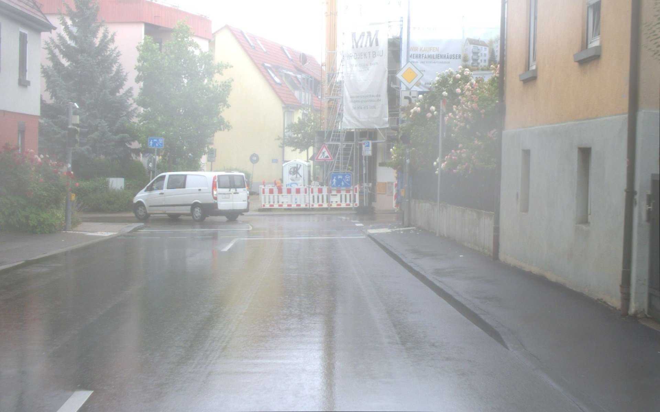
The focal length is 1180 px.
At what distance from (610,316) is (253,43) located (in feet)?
216

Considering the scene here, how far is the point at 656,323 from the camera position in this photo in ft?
37.8

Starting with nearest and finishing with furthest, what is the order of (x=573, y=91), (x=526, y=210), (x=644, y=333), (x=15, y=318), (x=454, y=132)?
(x=644, y=333)
(x=573, y=91)
(x=526, y=210)
(x=454, y=132)
(x=15, y=318)

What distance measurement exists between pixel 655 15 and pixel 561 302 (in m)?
3.54

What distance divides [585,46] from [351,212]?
36485mm

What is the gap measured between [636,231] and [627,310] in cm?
97

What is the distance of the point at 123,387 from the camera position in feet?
28.7

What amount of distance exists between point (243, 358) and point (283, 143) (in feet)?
220

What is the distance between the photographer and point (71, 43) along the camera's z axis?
59848 mm

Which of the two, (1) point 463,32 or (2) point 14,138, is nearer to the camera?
(2) point 14,138

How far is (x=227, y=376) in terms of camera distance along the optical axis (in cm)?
930

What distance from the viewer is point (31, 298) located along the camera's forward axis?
104ft

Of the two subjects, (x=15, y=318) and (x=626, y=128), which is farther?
(x=15, y=318)

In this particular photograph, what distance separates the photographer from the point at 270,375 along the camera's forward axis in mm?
9361

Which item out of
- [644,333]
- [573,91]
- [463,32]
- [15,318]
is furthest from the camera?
[463,32]

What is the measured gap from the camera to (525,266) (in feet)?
59.1

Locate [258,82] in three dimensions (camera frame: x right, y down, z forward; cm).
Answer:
(-453, -776, 7703)

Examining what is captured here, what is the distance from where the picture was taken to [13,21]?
3387 cm

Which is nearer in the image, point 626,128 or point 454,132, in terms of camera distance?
point 626,128

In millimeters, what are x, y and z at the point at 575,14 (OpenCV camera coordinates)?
(3192, -2400, 15173)

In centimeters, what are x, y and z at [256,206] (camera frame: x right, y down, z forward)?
(-264, 17, 4387)

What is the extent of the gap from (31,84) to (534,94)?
863 inches

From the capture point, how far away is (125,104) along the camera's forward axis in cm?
5475
